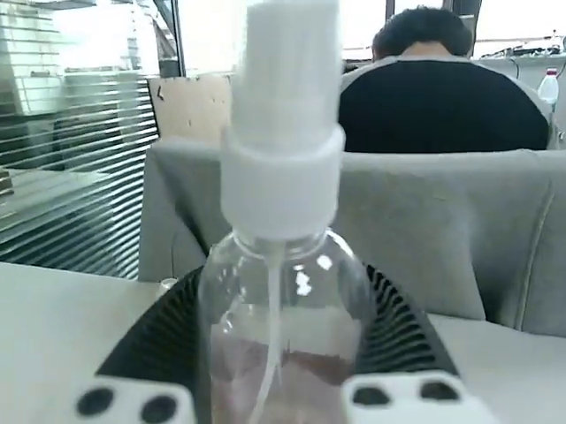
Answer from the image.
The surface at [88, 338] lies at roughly 44.4 cm from the camera.
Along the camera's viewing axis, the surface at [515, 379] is 36.7 cm out.
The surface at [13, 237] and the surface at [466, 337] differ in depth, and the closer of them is the surface at [466, 337].
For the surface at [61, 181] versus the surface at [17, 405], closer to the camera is the surface at [17, 405].
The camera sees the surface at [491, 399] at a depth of 34.8 cm.
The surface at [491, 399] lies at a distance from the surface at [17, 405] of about 42.2 cm.
